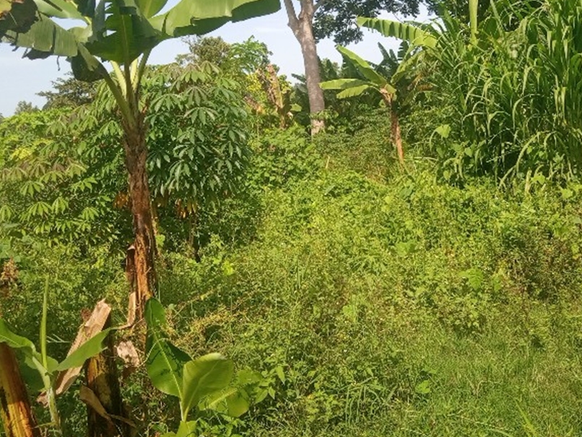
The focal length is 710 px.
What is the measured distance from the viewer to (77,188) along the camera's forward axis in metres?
6.48

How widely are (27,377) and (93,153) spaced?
322 centimetres

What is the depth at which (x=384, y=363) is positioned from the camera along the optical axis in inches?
162

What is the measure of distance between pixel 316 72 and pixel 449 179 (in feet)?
26.9

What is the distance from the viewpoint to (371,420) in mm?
3826

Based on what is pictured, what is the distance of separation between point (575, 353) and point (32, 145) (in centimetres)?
540

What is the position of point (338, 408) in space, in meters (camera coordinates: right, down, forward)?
(0.26, 1.01, 3.87)

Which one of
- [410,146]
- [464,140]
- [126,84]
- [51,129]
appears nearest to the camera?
[126,84]

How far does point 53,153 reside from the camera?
6.75 m

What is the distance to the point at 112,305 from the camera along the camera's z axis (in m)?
4.11

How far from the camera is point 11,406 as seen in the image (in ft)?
11.2

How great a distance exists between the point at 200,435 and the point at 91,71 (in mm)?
1936

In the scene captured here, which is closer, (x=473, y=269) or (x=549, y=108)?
(x=473, y=269)

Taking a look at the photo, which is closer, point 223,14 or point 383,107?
point 223,14

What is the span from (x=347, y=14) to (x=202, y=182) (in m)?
11.9

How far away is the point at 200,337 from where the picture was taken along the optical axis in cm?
382

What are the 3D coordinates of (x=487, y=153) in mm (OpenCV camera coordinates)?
(2144, -710, 7590)

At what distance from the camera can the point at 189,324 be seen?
4008mm

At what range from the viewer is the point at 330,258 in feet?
18.5

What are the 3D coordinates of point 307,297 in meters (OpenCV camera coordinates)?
(0.11, 0.51, 4.66)

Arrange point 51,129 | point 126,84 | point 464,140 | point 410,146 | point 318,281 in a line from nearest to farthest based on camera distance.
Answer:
point 126,84 < point 318,281 < point 51,129 < point 464,140 < point 410,146

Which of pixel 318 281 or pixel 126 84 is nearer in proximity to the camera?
pixel 126 84

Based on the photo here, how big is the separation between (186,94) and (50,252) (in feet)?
5.94
